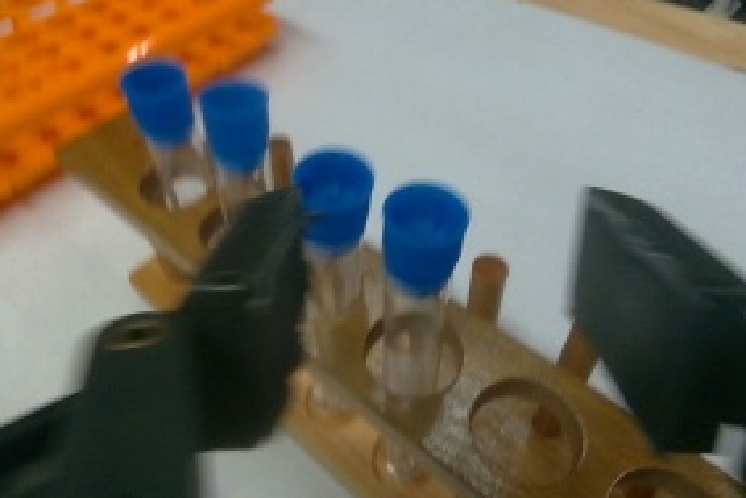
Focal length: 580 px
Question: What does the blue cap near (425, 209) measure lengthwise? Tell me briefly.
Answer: The real-world length of the blue cap near (425, 209) comes to approximately 2.1 centimetres.

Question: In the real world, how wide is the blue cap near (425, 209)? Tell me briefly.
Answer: The blue cap near (425, 209) is approximately 1.4 centimetres in width.

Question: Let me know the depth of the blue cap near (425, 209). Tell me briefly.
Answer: From the viewpoint of this photo, the blue cap near (425, 209) is 11.0 centimetres away.

